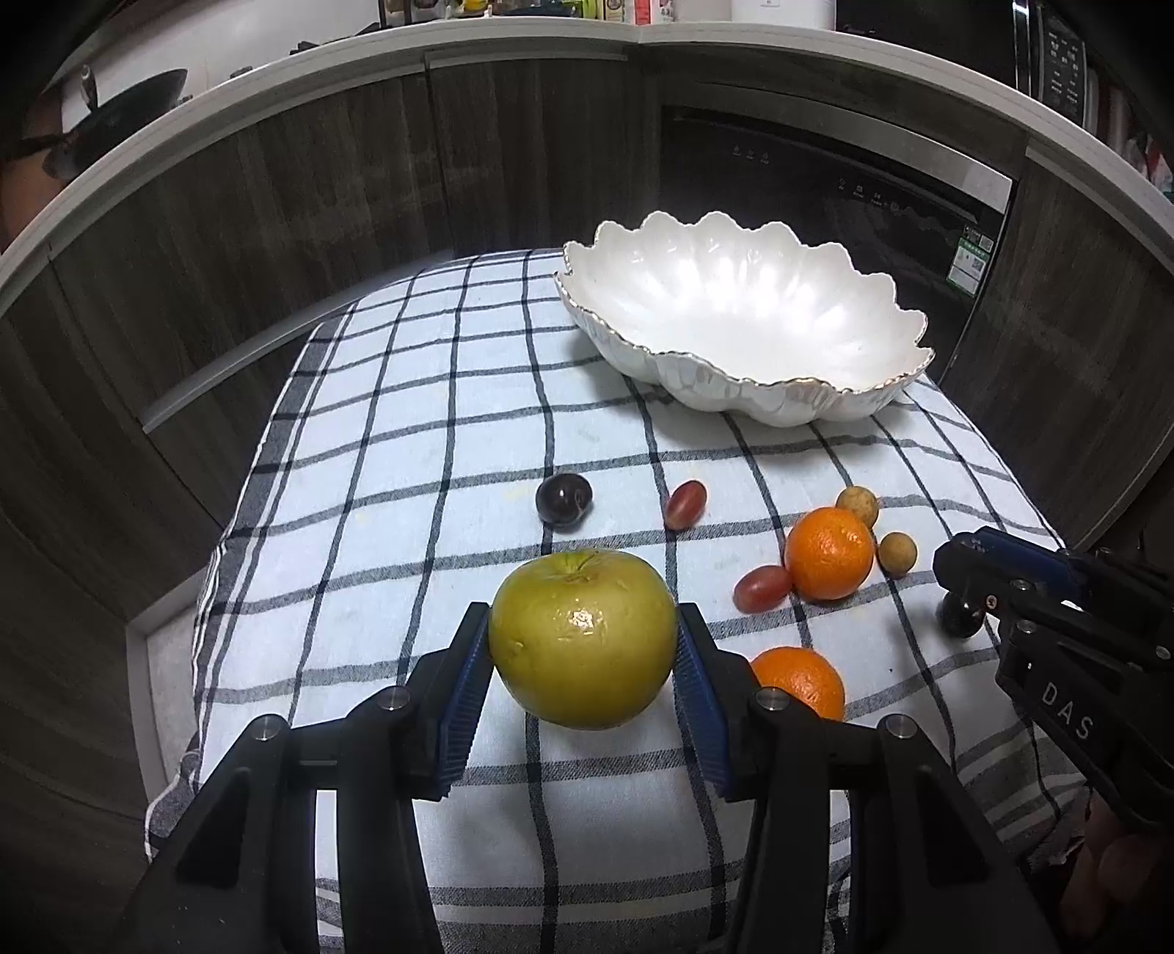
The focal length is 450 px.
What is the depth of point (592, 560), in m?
0.108
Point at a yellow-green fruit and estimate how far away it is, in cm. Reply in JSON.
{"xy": [580, 624], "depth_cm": 9.3}
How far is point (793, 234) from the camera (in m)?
0.353
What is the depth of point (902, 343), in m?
0.266
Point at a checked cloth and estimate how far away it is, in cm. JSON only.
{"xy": [422, 419], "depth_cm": 29.3}
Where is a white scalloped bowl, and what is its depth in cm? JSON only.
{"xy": [760, 323], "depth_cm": 35.2}
